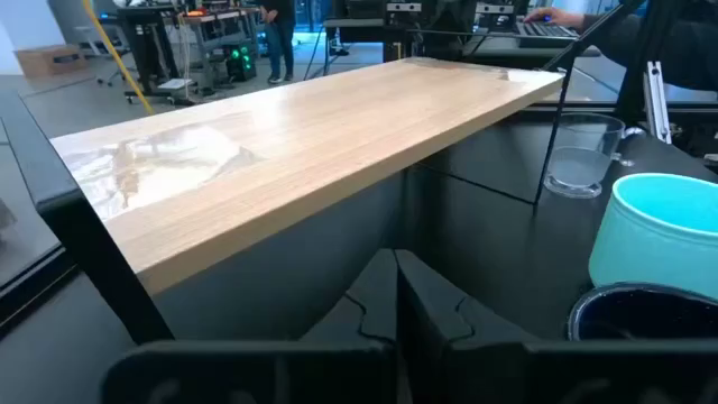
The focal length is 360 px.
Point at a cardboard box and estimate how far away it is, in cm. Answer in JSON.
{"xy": [58, 60], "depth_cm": 436.4}
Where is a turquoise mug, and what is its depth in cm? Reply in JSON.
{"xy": [656, 240], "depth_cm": 22.6}
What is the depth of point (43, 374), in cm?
25.3
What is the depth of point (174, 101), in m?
3.601
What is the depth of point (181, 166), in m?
0.198
